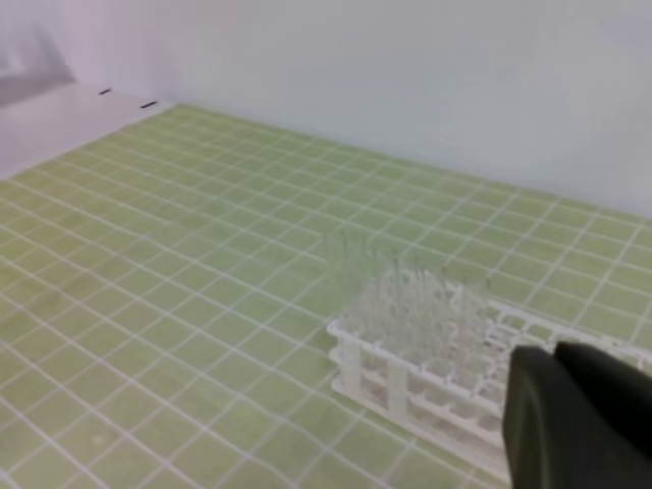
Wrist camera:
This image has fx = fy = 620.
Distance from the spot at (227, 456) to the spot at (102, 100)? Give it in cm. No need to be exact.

Around 88cm

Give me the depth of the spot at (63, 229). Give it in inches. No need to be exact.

Around 30in

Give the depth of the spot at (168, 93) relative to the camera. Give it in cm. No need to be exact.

Around 114cm

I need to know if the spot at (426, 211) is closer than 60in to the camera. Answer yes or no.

Yes

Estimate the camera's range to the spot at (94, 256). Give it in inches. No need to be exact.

Around 28in

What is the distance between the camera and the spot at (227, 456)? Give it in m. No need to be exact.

Around 0.46m

